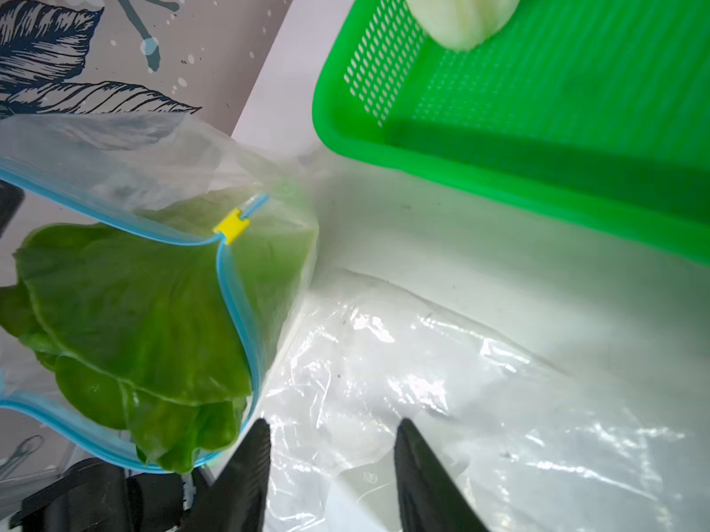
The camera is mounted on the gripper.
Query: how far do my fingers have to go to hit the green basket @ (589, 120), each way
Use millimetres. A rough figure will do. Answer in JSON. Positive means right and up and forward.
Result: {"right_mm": 208, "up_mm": 76, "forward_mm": 202}
